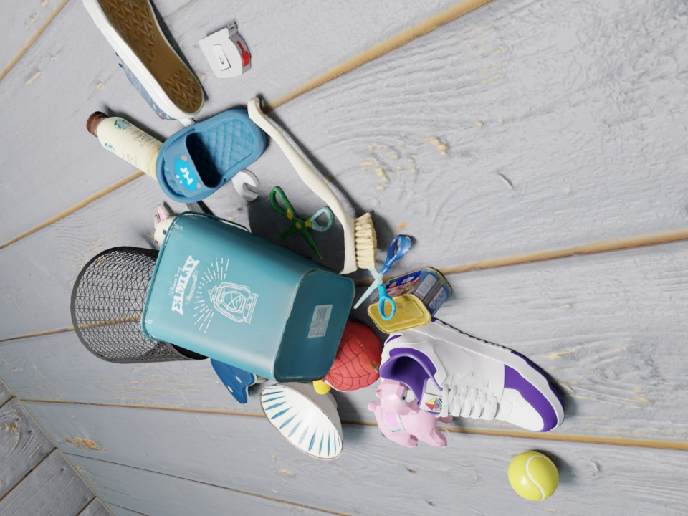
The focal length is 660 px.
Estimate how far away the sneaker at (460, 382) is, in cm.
85.6
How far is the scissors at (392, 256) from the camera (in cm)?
85.6
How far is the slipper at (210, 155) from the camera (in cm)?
93.1
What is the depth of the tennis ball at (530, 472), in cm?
91.1
